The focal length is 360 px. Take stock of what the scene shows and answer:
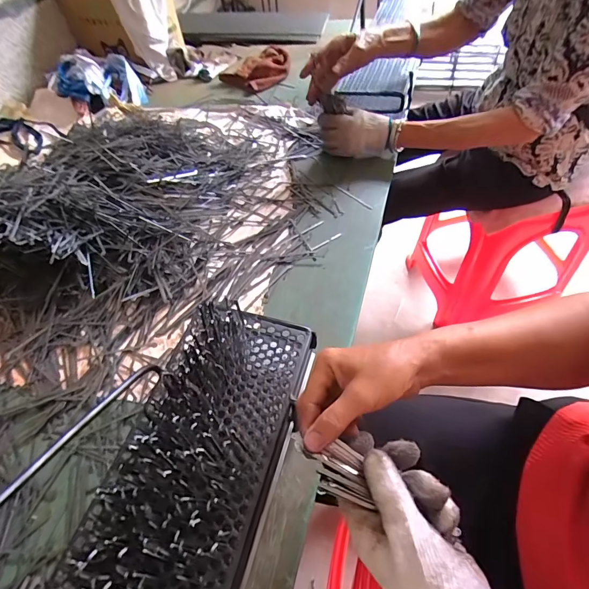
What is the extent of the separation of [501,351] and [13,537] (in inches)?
21.27

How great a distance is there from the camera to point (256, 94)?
100.2cm

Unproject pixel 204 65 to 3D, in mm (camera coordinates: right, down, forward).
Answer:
(-282, -720, 1136)

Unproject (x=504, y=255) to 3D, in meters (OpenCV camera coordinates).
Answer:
(0.543, -0.102, 0.934)

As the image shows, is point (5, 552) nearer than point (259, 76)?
Yes

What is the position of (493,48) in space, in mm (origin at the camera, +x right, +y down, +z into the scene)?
(1039, -1286, 1890)

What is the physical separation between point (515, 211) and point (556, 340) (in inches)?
24.07

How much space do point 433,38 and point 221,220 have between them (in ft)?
1.971

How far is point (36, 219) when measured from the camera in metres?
0.565

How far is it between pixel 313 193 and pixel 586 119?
1.738 ft

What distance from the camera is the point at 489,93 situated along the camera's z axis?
32.18 inches

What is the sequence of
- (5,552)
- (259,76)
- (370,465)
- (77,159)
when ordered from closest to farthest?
1. (370,465)
2. (5,552)
3. (77,159)
4. (259,76)

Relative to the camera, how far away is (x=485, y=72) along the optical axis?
2.142 meters

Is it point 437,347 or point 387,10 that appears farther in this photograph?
point 387,10

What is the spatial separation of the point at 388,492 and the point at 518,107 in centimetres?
62.8

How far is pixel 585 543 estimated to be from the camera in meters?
0.287

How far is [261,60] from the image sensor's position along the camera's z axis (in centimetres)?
104.7

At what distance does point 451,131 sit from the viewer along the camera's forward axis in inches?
26.13

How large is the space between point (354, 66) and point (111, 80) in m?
0.760

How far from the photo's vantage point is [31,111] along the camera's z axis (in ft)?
3.359

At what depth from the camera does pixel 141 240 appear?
1.993 feet

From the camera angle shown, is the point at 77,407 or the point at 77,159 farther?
the point at 77,159

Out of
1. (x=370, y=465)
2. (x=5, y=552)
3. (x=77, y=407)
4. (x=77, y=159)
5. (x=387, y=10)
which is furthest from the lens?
(x=387, y=10)
